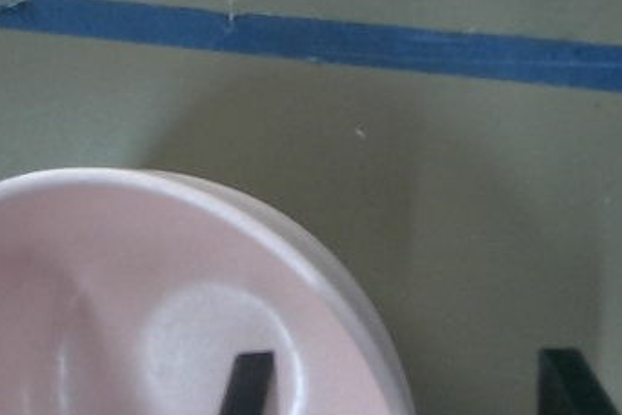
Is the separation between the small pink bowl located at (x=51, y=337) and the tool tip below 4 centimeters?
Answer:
no
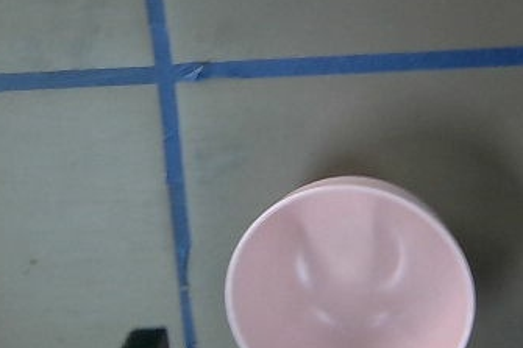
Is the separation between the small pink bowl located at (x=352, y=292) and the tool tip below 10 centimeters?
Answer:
no
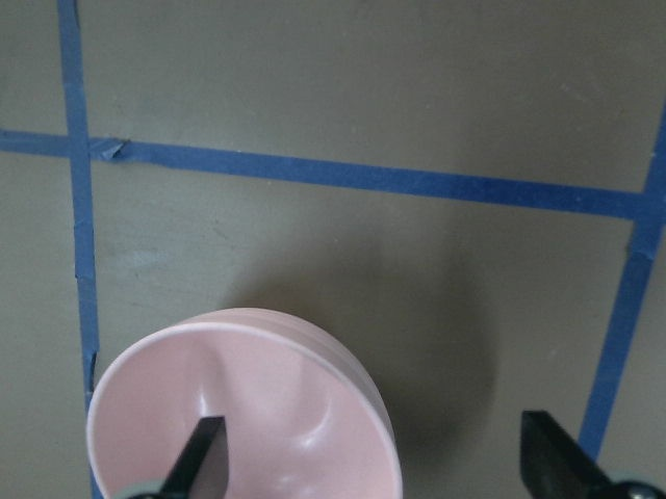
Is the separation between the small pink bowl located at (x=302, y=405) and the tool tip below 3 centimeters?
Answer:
no
